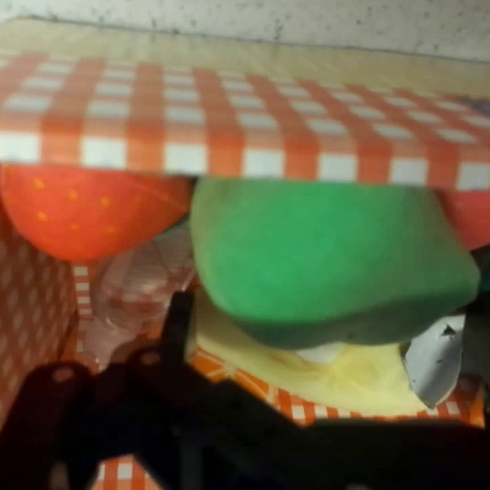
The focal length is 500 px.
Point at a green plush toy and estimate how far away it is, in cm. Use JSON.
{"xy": [334, 260], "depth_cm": 11.8}
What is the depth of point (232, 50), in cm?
12.9
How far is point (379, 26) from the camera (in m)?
0.15
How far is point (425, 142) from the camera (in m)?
0.07
